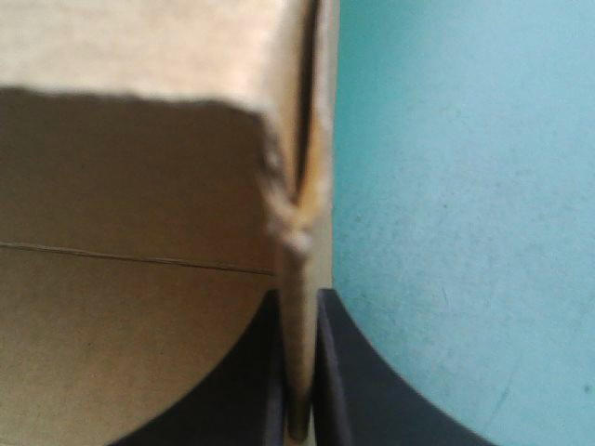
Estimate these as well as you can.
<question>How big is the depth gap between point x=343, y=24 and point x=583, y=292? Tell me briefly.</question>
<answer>Depth difference is 12.1 centimeters.</answer>
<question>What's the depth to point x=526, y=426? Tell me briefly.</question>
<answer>It's roughly 21.8 centimeters from the lens.</answer>
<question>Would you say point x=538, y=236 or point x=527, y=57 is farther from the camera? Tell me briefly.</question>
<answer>It would be point x=527, y=57.</answer>
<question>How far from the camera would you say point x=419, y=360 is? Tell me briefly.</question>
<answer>Looks like 23.8 centimeters.</answer>
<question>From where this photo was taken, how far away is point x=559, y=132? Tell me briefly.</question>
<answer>Around 28.4 centimeters.</answer>
